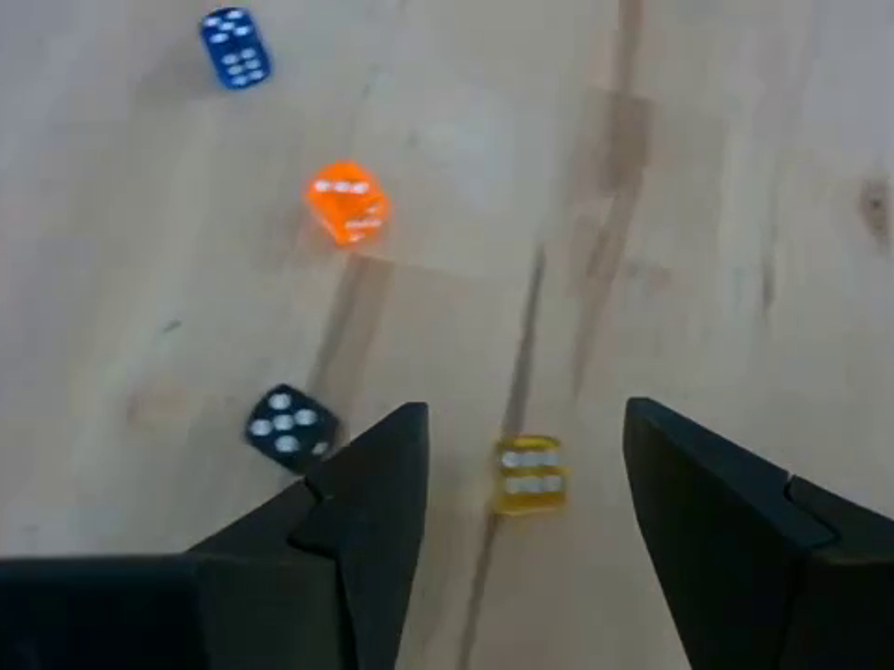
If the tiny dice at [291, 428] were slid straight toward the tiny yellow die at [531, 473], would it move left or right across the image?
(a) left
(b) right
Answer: b
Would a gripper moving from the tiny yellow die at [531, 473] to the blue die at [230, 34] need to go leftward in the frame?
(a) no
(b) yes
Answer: b
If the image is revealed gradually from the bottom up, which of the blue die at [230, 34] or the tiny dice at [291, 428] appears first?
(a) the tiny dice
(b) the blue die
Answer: a
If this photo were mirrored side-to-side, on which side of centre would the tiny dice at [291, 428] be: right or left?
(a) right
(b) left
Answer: a
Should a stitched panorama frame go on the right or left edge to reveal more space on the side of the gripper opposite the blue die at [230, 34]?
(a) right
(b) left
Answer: a
